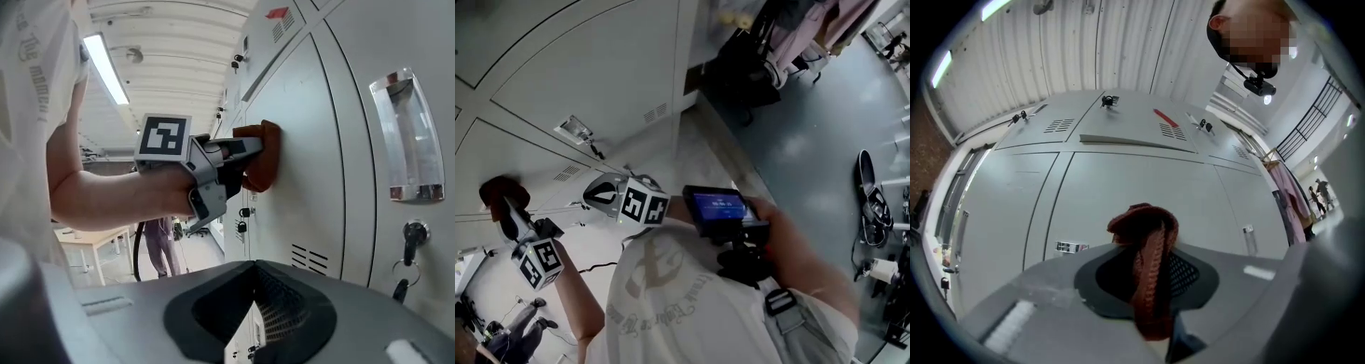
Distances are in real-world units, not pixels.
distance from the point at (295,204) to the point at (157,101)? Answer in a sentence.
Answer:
That's roughly 2.930 m.
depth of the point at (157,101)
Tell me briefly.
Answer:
Depth: 2.311 m.
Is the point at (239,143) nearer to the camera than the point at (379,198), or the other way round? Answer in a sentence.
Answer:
The point at (379,198) is closer to the camera.
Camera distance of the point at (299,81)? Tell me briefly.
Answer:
0.166 m or so.
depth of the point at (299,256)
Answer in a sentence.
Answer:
The camera is 0.160 m from the point at (299,256).
